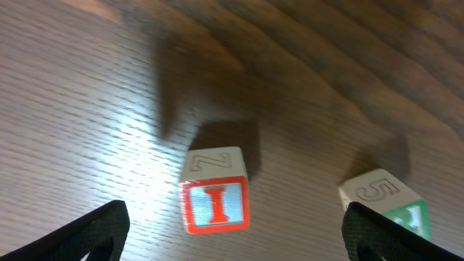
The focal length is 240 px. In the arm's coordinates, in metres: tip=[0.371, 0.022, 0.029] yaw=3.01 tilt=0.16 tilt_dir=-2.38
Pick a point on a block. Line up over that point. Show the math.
Block: pixel (213, 184)
Spot straight below the gripper: (229, 199)
Error right in the picture ≈ -0.007 m
Error up in the picture ≈ 0.008 m
Picture right, in the arm's axes = (cos(yaw), sin(yaw)) = (cos(3.01), sin(3.01)) = (-0.991, 0.131)
Picture up, in the arm's axes = (-sin(yaw), cos(yaw)) = (-0.131, -0.991)
Move = error right × picture right + error up × picture up = -0.007 × (-0.991, 0.131) + 0.008 × (-0.131, -0.991) = (0.006, -0.009) m
Target = tip + move = (0.371, 0.022) + (0.006, -0.009) = (0.377, 0.013) m
Distance to move = √(0.006² + (-0.009)²) = 0.011 m
Lined up already (within 0.02 m)? 0.011 < 0.02, so yes
